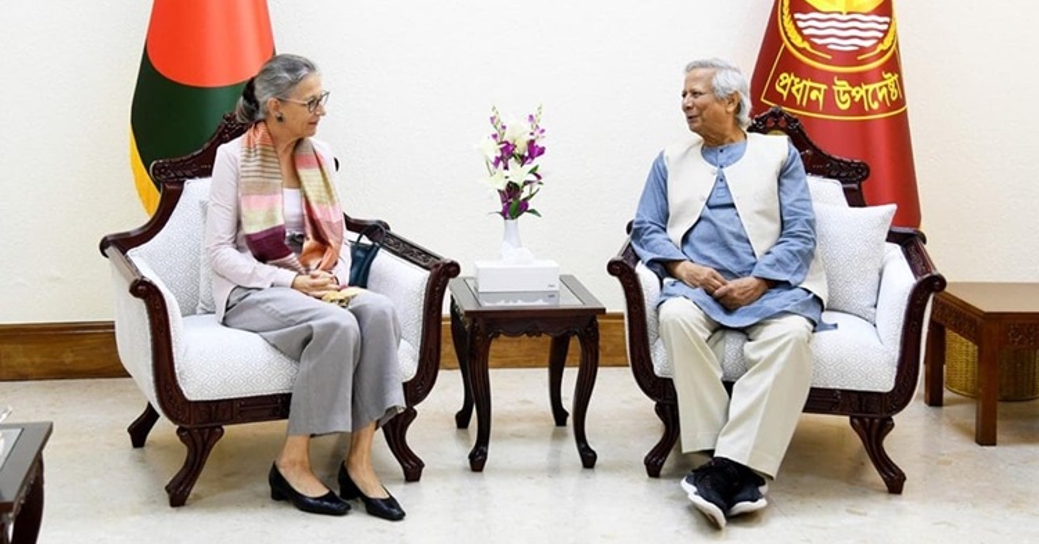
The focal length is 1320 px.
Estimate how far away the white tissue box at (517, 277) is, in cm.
390.6
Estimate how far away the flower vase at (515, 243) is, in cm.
396.9
